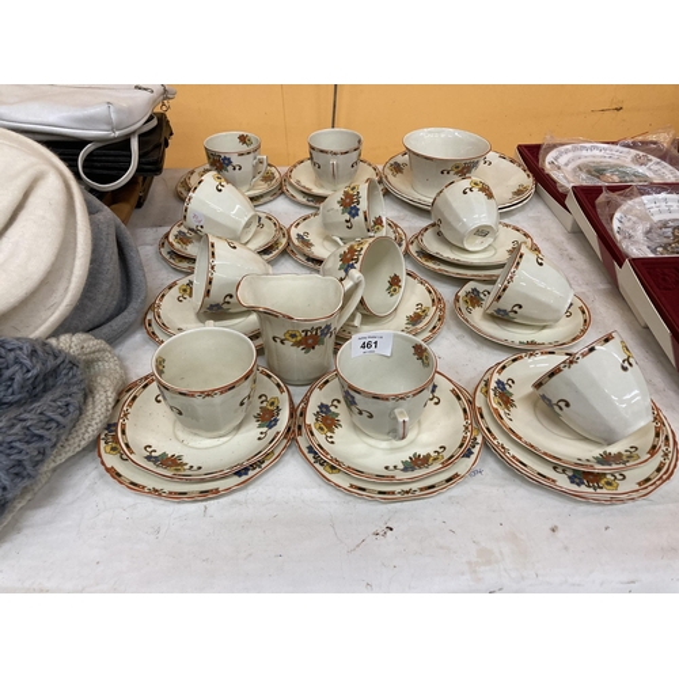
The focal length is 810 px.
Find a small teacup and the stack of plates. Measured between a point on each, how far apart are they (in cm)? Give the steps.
Small teacup: at (599, 391), depth ≈ 64.1 cm
Stack of plates: at (194, 456), depth ≈ 65.4 cm
Difference in the image plane ≈ 32.7 cm
Depth difference = 65.4 − 64.1 = 1.3 cm
Distance = √(difference in the image plane² + depth difference²) = √(32.7² + 1.3²) = 32.7 cm
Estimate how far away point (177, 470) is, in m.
0.636
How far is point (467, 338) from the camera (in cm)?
79.7
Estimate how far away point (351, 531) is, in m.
0.623
